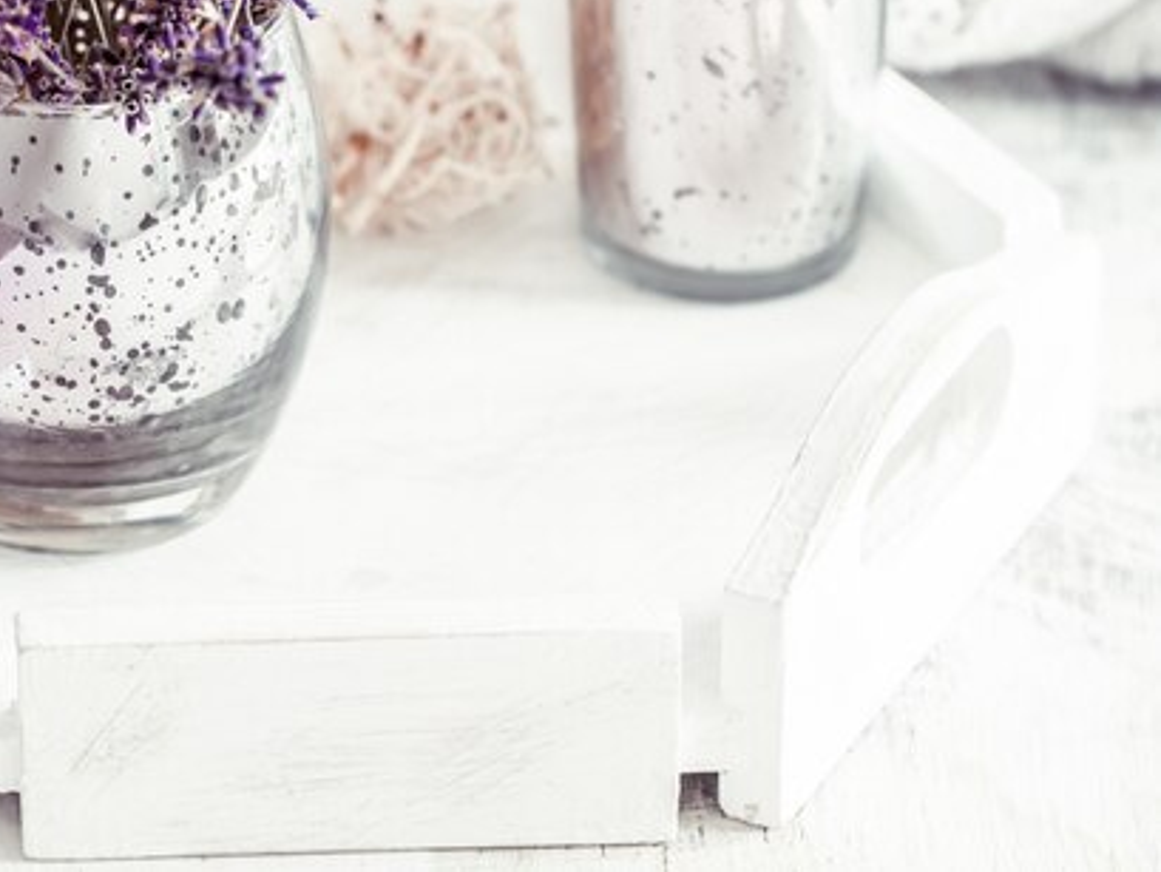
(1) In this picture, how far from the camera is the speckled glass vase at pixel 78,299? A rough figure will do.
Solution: About 81 cm.
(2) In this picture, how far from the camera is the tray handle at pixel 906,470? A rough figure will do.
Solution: About 89 cm.
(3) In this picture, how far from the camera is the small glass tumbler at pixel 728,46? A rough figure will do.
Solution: About 90 cm.
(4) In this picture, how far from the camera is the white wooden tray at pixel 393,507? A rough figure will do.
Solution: About 87 cm.
